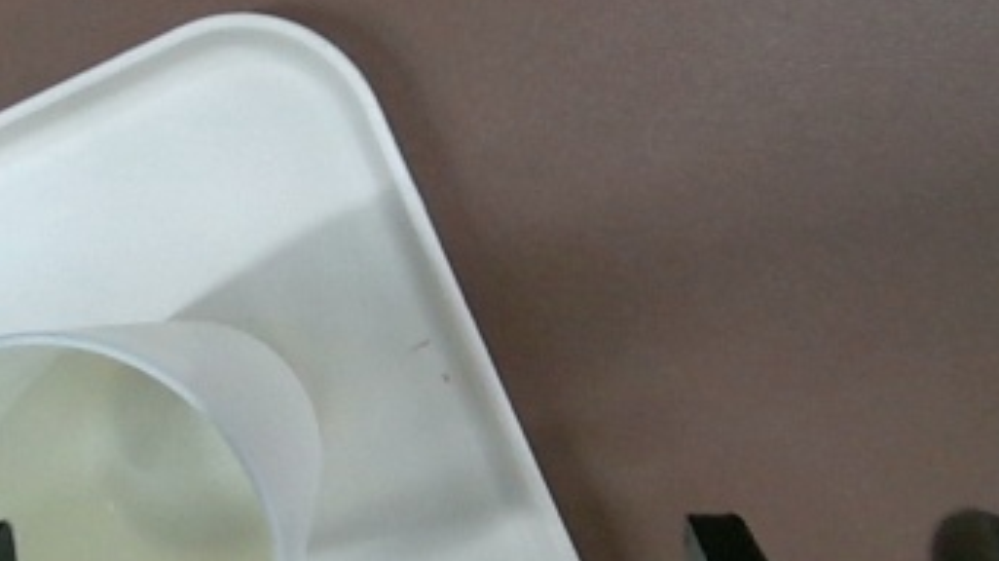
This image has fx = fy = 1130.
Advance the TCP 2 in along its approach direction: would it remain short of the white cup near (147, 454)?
Yes.
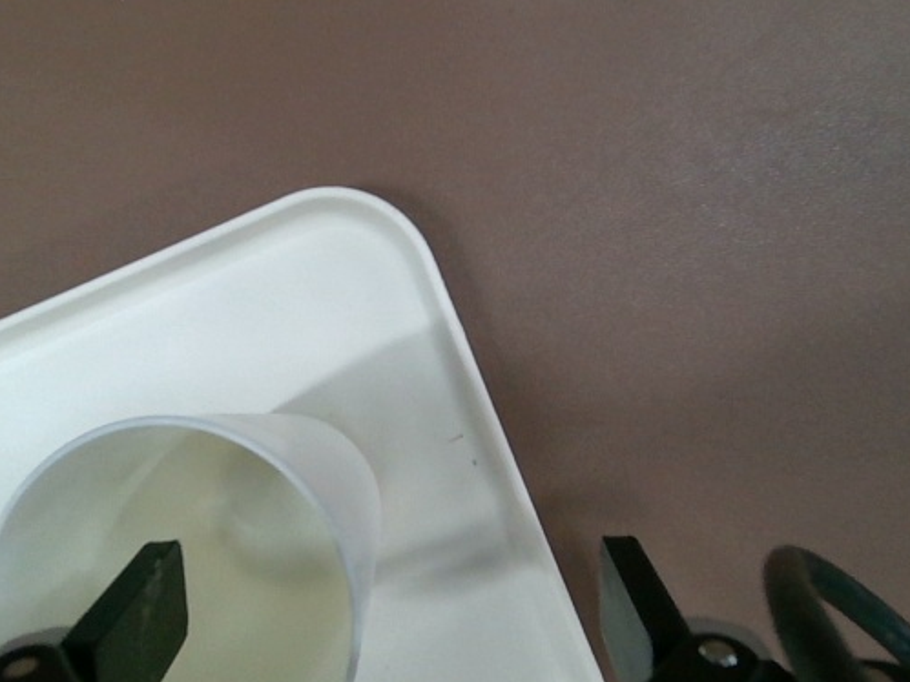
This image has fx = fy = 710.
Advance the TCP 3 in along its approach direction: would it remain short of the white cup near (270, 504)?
No.
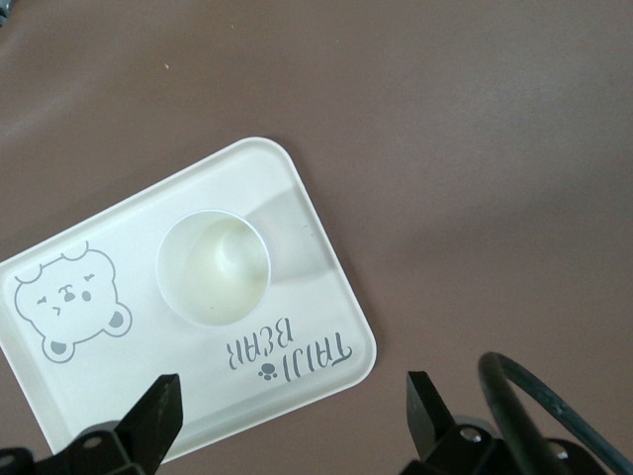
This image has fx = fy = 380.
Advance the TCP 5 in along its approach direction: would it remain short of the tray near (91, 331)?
Yes.
